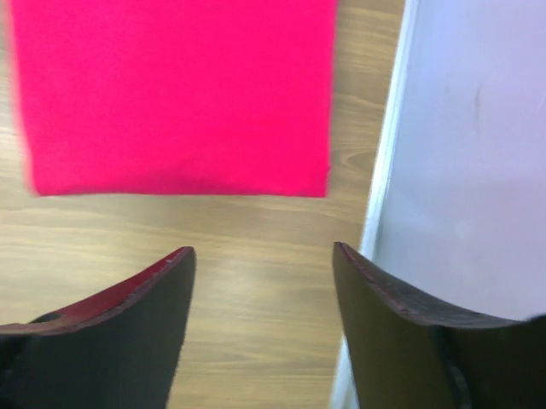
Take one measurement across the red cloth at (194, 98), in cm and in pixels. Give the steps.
Actual size ≈ 25.0 cm
Opposite edges: (17, 98), (330, 98)
Apparent size = 330 − 17 = 313 px
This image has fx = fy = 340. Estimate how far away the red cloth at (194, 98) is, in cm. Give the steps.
Distance = focal length × actual size / apparent size = 340 × 25.0 / 313 = 27.2 cm
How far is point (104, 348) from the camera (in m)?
0.071
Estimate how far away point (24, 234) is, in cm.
30.0
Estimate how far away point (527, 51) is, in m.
0.223
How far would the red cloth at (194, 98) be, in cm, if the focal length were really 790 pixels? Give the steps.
Distance = focal length × actual size / apparent size = 790 × 25.0 / 313 = 63.1 cm
